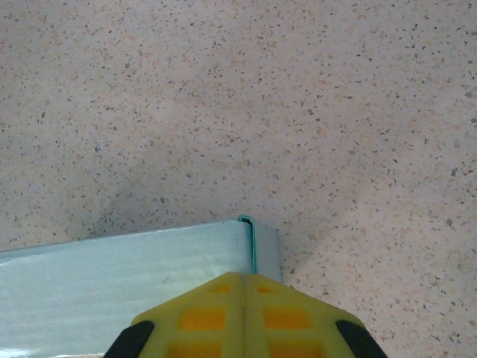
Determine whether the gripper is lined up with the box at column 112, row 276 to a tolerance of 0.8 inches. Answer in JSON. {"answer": false}
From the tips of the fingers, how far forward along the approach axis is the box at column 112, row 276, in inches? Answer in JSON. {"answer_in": 0.5}
